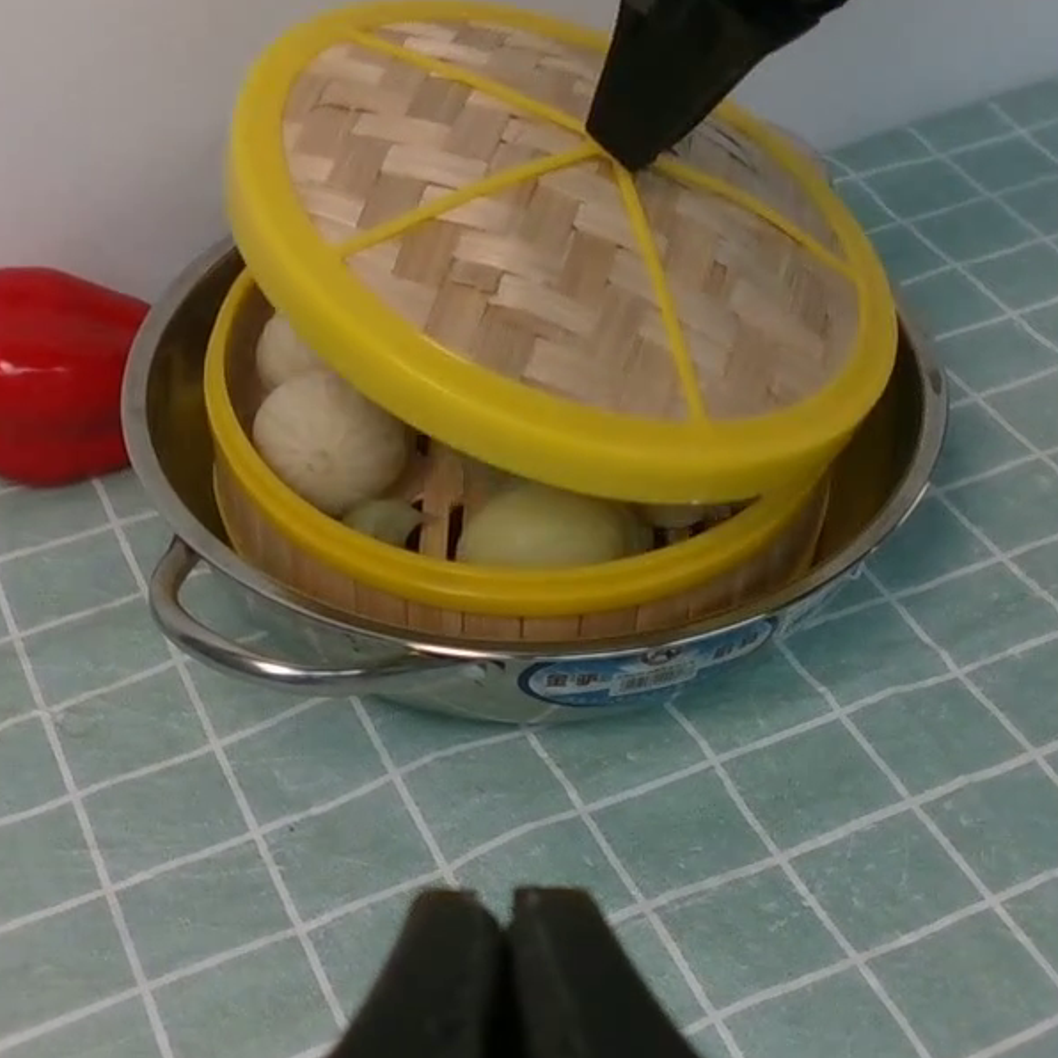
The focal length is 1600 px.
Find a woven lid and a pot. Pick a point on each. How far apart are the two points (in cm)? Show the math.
Woven lid: at (622, 327), depth ≈ 45.0 cm
Pot: at (487, 677), depth ≈ 46.7 cm
Gap across the image ≈ 10.6 cm
Depth gap = 46.7 - 45.0 = 1.7 cm
Distance = sqrt(gap across the image^2 + depth gap^2) = sqrt(10.6^2 + 1.7^2) = 10.7 cm
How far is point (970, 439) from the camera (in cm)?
63.1
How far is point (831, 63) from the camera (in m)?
0.746
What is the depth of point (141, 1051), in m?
0.444
